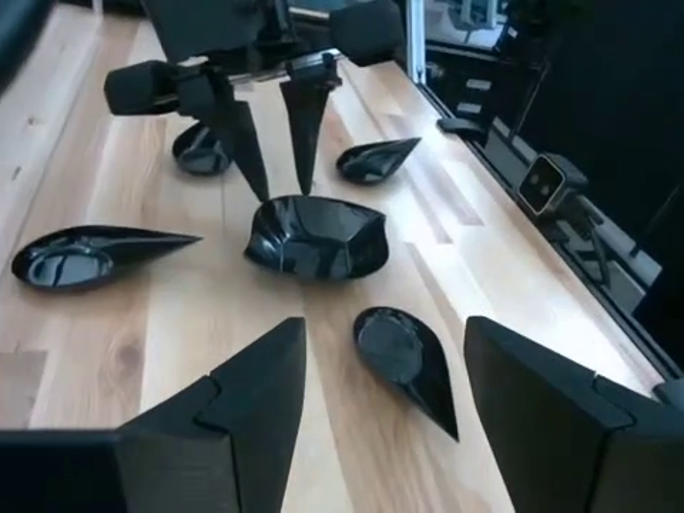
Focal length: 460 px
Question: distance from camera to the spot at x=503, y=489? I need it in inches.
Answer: 8.5

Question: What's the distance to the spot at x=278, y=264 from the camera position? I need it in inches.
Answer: 11.0

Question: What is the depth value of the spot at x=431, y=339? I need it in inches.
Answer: 10.5

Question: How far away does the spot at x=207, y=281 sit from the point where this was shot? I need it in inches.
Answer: 11.0

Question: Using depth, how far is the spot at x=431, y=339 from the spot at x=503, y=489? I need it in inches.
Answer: 3.3

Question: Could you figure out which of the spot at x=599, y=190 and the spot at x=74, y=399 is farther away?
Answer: spot at x=599, y=190

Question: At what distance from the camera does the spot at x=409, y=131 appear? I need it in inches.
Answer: 20.5

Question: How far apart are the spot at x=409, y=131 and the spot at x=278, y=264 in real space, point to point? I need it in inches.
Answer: 12.0

